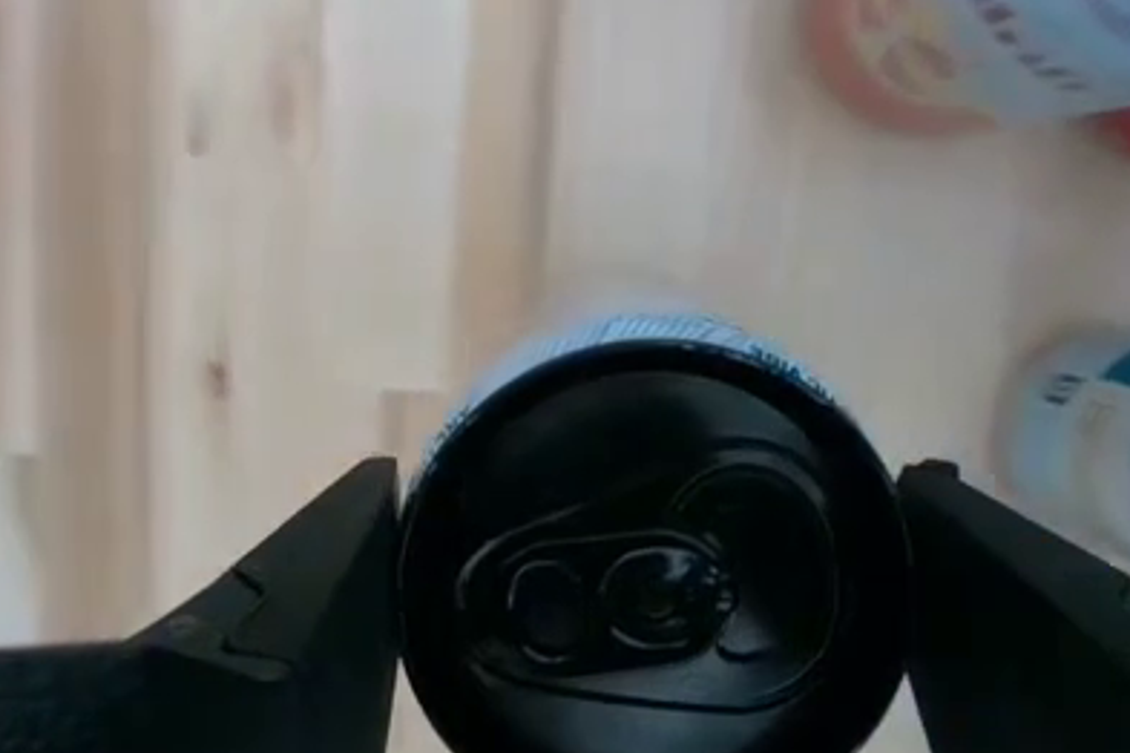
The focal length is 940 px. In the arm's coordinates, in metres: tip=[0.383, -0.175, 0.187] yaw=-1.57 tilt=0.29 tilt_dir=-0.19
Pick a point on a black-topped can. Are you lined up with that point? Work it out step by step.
Black-topped can: pixel (651, 584)
Going straight down, the gripper lands at: (657, 514)
Offset right in the picture: about -0.003 m
Offset up in the picture: about -0.003 m
Picture right, in the arm's axes = (cos(yaw), sin(yaw)) = (cos(-1.57), sin(-1.57)) = (0.001, -1.000)
Picture up, in the arm's axes = (-sin(yaw), cos(yaw)) = (1.000, 0.001)
Move = offset right * picture right + offset up * picture up = -0.003 * (0.001, -1.000) + (-0.003) * (1.000, 0.001) = (-0.003, 0.003) m
New position = tip + move = (0.383, -0.175) + (-0.003, 0.003) = (0.380, -0.172) m
Distance to move = sqrt((-0.003)^2 + 0.003^2) = 0.004 m
Lined up (within 0.02 m)? 0.004 < 0.02, so yes
